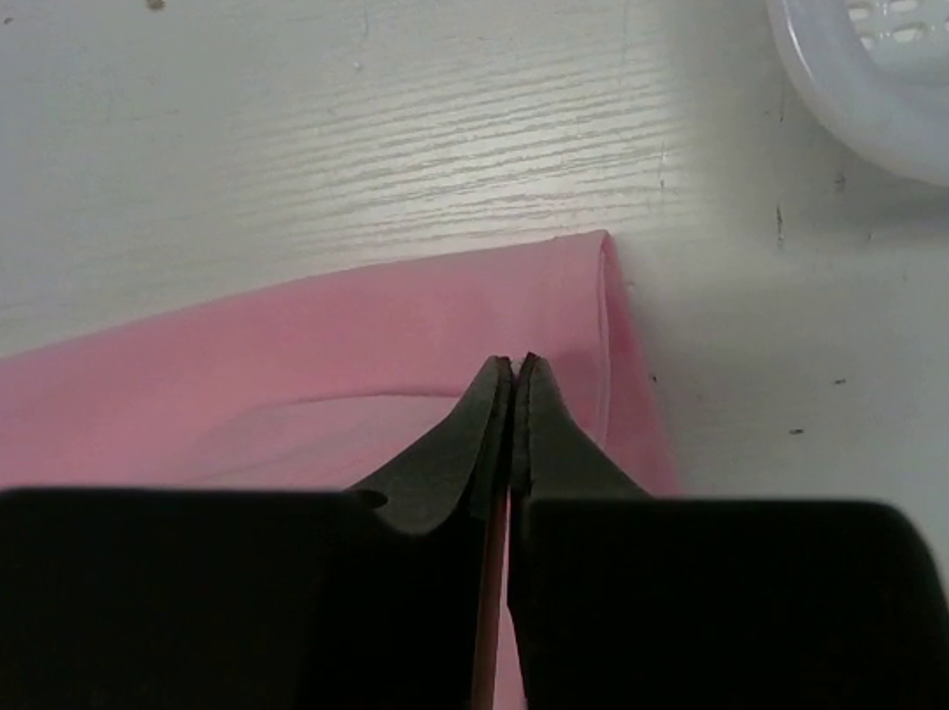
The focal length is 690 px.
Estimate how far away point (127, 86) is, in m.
0.24
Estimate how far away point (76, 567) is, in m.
0.03
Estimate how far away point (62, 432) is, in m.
0.25
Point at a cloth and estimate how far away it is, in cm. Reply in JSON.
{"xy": [295, 384], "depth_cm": 24.1}
